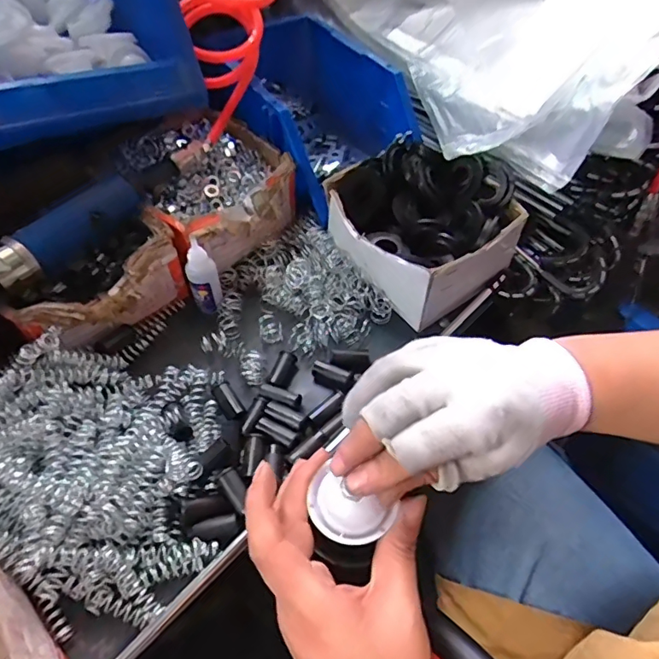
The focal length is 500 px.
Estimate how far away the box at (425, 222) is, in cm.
46.7
